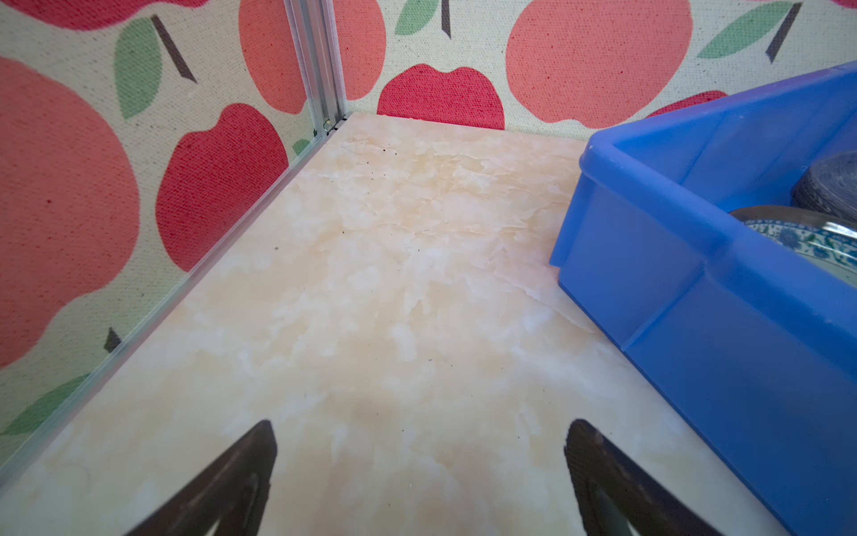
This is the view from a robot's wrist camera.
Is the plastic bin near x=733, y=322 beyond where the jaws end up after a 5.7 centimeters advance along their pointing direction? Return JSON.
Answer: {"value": false}
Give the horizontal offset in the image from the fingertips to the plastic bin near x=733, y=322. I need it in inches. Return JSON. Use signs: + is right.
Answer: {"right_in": 4.7}
